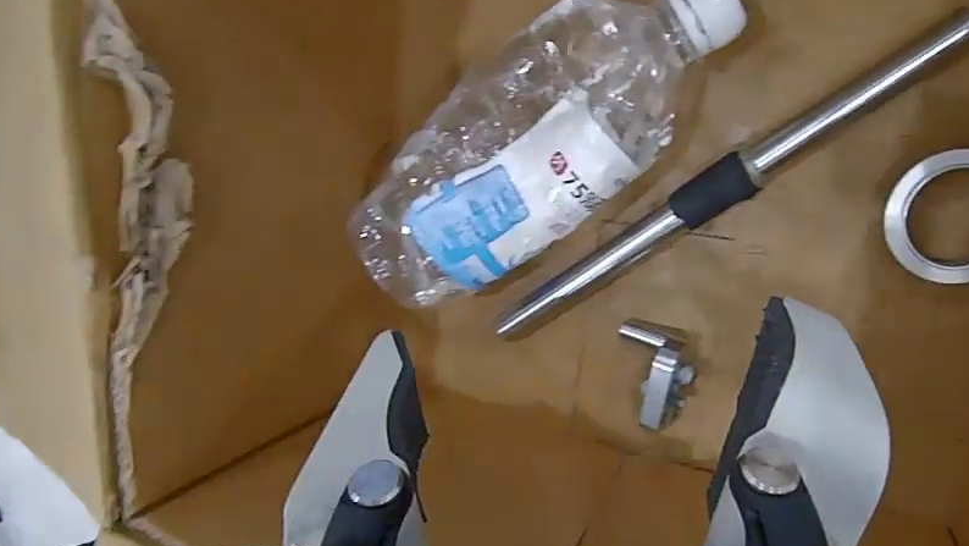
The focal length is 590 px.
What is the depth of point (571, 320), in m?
0.300
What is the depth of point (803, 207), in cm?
24.2
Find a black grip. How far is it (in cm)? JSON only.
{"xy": [723, 185], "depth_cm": 23.3}
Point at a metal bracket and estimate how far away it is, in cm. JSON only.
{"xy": [674, 373], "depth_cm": 26.4}
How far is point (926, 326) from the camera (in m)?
0.232
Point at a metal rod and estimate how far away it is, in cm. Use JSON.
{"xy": [939, 45], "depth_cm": 19.9}
